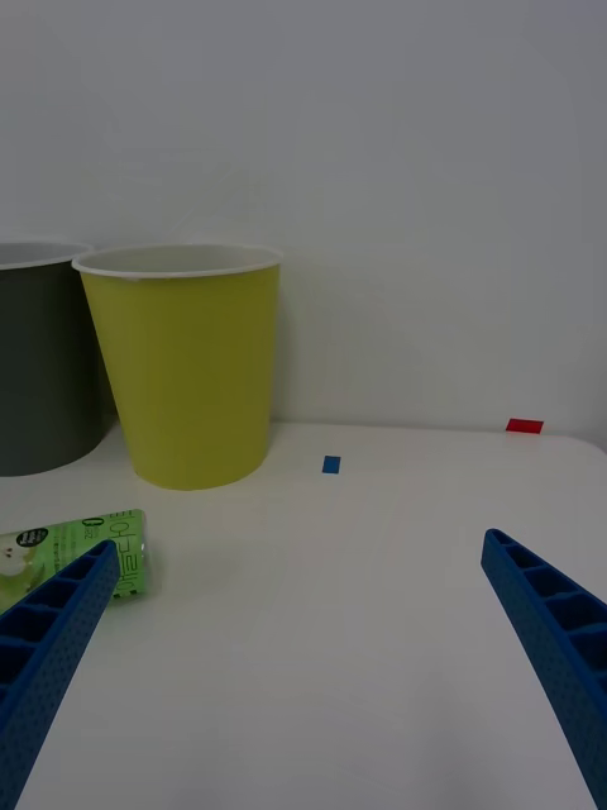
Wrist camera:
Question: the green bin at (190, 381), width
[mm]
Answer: Roughly 168 mm

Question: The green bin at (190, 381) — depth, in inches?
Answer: Roughly 18.2 in

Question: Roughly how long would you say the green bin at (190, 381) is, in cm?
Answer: Roughly 28.5 cm

